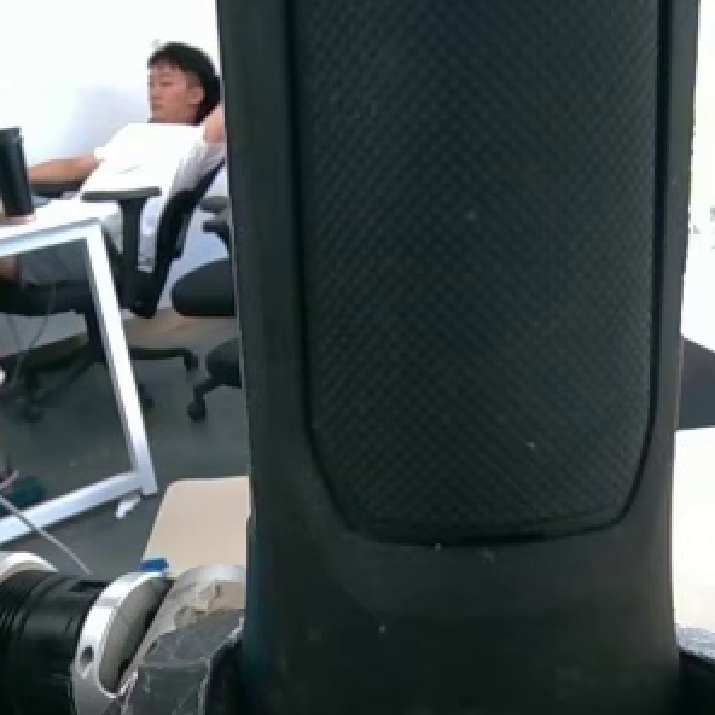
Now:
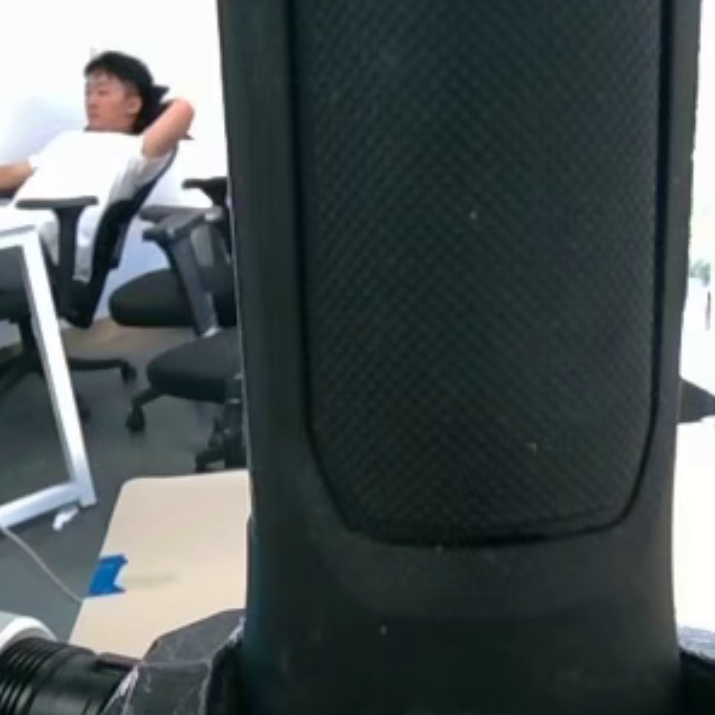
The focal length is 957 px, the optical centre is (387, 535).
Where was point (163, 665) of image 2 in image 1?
on the gripper
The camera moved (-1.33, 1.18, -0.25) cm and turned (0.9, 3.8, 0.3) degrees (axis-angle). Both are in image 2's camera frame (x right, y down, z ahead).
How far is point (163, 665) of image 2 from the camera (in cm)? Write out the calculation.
In image 1: it moves with the camera, so can't triangulate
Estimated depth ≈ 7.8 cm
